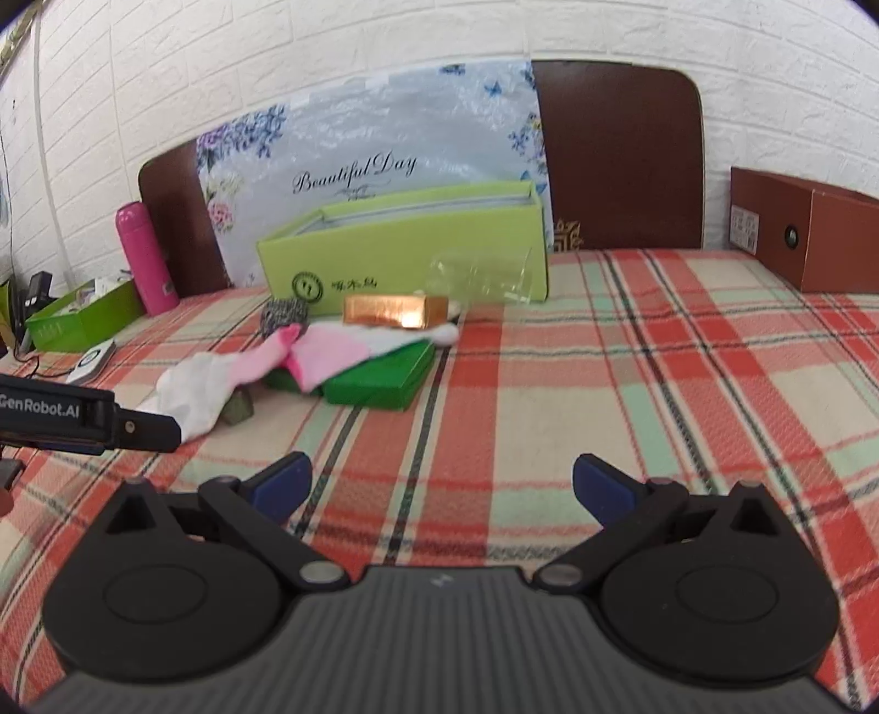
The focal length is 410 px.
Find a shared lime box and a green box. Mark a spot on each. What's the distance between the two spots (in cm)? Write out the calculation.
Shared lime box: pixel (379, 246), depth ~ 35.3 cm
Green box: pixel (383, 383), depth ~ 25.7 cm
Gap across the image ~ 11.5 cm
Depth gap = 35.3 - 25.7 = 9.6 cm
Straight-line distance = sqrt(gap across the image**2 + depth gap**2) = sqrt(11.5**2 + 9.6**2) = 15.0 cm
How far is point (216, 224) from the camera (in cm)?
53.3
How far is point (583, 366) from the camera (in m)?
0.276
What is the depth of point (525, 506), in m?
0.183
